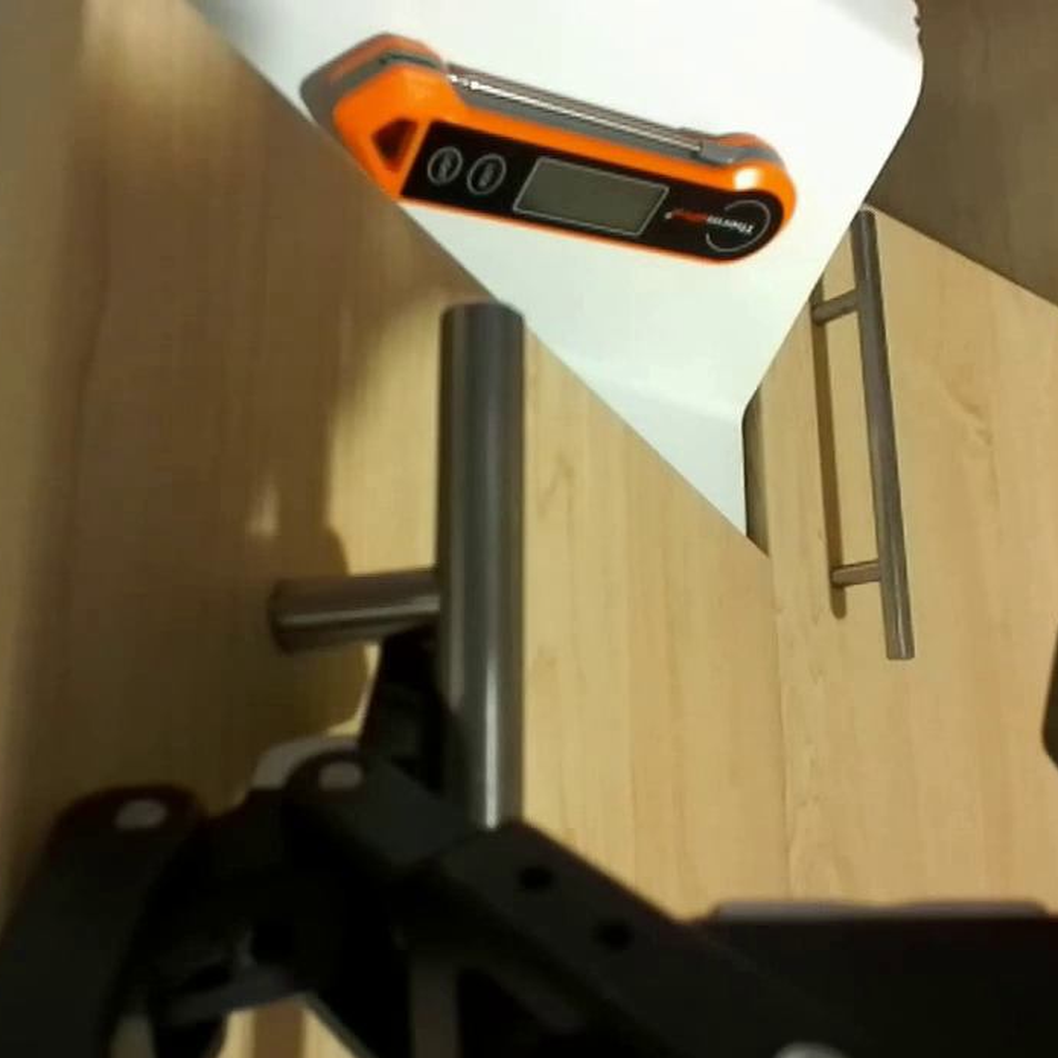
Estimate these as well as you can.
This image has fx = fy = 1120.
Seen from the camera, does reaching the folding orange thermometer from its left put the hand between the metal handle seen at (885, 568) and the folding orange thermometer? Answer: no
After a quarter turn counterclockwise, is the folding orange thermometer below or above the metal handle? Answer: below
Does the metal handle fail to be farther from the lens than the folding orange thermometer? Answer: no
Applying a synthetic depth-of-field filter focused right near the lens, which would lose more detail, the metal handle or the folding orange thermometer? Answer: the metal handle
